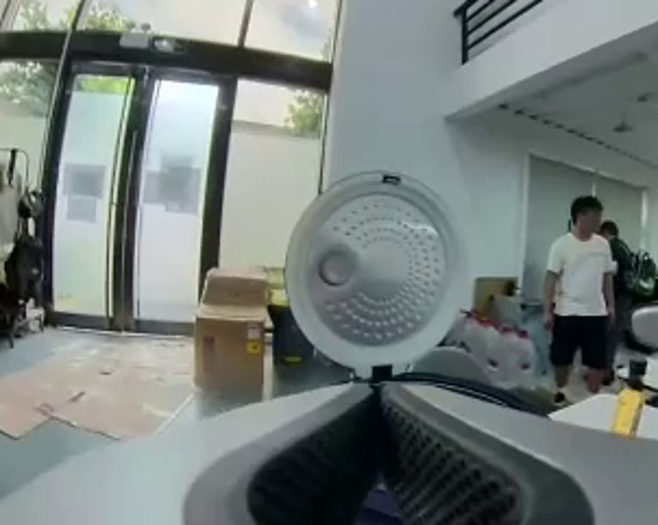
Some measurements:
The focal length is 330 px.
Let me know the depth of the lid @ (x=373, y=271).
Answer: Looks like 1.5 feet.
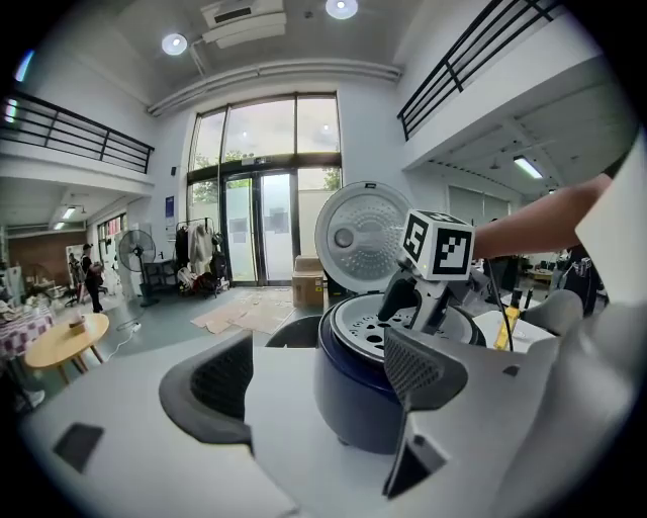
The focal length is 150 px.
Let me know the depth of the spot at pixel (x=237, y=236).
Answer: Looks like 11.7 feet.
